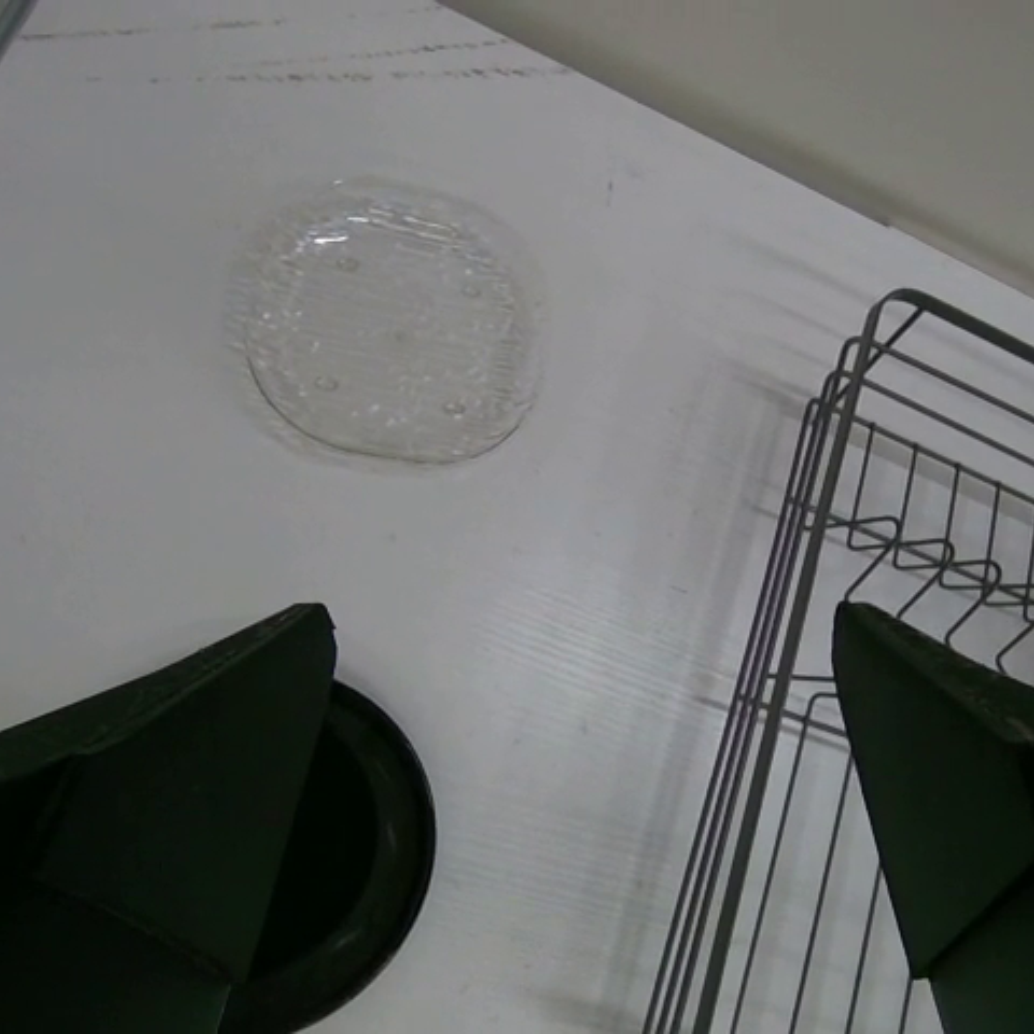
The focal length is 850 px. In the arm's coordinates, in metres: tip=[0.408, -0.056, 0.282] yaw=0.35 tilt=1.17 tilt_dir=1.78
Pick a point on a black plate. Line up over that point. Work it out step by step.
Black plate: pixel (360, 849)
Going straight down, the gripper lands at: (420, 701)
Error right in the picture ≈ -0.024 m
Error up in the picture ≈ -0.065 m
Picture right, in the arm's axes = (cos(yaw), sin(yaw)) = (cos(0.35), sin(0.35)) = (0.939, 0.343)
Picture up, in the arm's axes = (-sin(yaw), cos(yaw)) = (-0.343, 0.939)
Move = error right × picture right + error up × picture up = -0.024 × (0.939, 0.343) + (-0.065) × (-0.343, 0.939) = (0.000, -0.069) m
Target = tip + move = (0.408, -0.056) + (0.000, -0.069) = (0.408, -0.125) m
Length of the move = √(0.000² + (-0.069)²) = 0.069 m
Lined up before moving (within 0.02 m)? 0.069 ≥ 0.02, so no
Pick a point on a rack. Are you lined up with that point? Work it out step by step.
Rack: pixel (979, 490)
Going straight down, the gripper lands at: (420, 701)
Error right in the picture ≈ 0.330 m
Error up in the picture ≈ 0.131 m
Picture right, in the arm's axes = (cos(yaw), sin(yaw)) = (cos(0.35), sin(0.35)) = (0.939, 0.343)
Picture up, in the arm's axes = (-sin(yaw), cos(yaw)) = (-0.343, 0.939)
Move = error right × picture right + error up × picture up = 0.330 × (0.939, 0.343) + 0.131 × (-0.343, 0.939) = (0.265, 0.236) m
Target = tip + move = (0.408, -0.056) + (0.265, 0.236) = (0.673, 0.180) m
Length of the move = √(0.265² + 0.236²) = 0.355 m
Lined up (within 0.02 m)? 0.355 ≥ 0.02, so no
